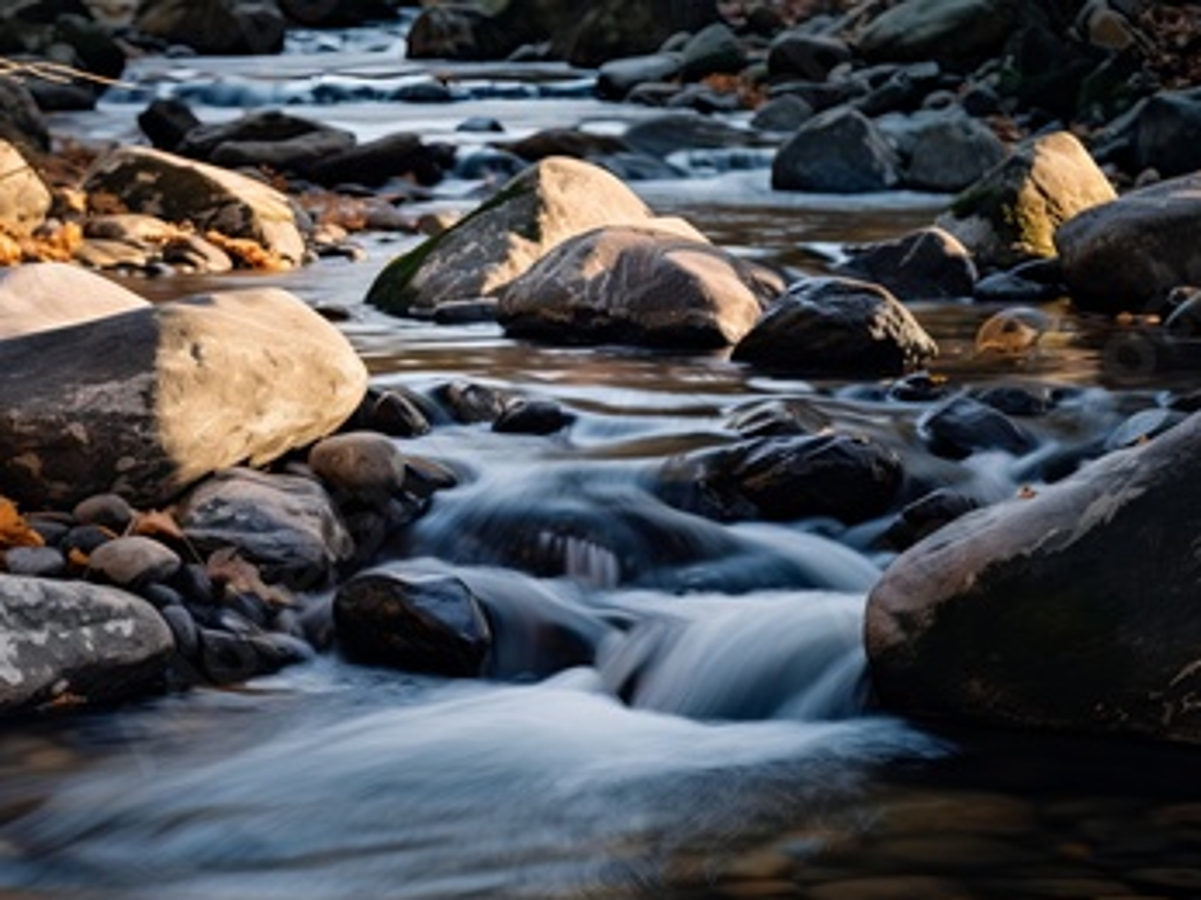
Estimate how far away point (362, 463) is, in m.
6.422
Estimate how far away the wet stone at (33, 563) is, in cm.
558.6
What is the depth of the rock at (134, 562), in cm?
557.8
